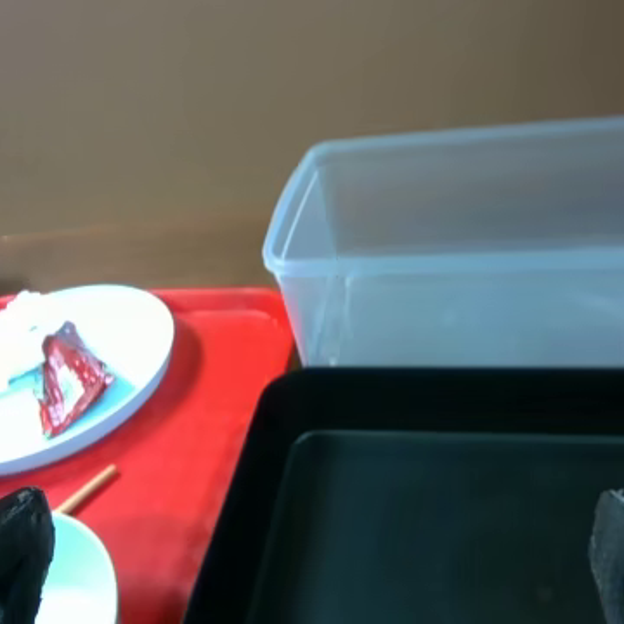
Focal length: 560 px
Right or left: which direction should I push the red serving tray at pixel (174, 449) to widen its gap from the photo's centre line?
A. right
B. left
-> B. left
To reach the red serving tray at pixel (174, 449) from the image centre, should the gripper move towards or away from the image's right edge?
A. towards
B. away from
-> B. away from
